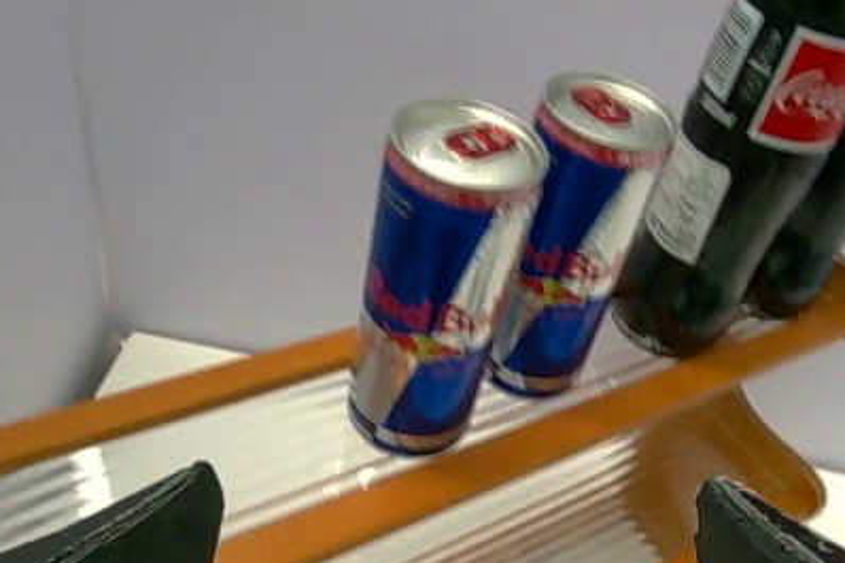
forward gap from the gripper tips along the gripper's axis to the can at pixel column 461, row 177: 12.8 centimeters
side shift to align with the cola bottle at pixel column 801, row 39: right: 11.8 centimeters
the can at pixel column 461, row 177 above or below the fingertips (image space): above
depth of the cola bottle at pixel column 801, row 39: 30.3 centimeters
